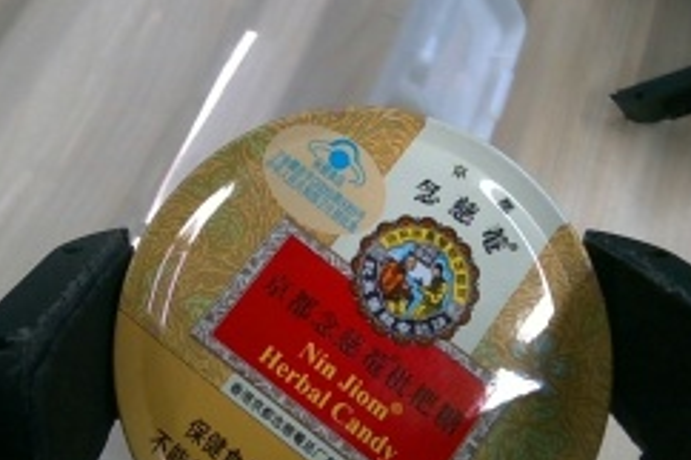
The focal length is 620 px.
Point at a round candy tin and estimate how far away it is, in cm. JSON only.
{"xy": [364, 350], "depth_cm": 8.2}
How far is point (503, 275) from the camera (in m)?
0.08
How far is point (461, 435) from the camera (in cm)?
8.1
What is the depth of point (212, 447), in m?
0.08
